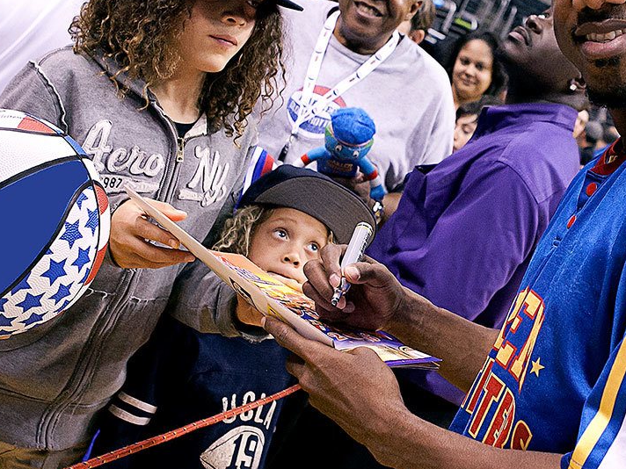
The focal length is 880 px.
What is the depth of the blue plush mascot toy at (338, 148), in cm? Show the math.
Endpoints: (301, 155), (384, 195)
True size ≈ 30.5 cm
Size in the image = √((384 − 301)² + (195 − 155)²) = 92 px
Distance = focal length × true size / size in the image = 880 × 30.5 / 92 = 291.7 cm
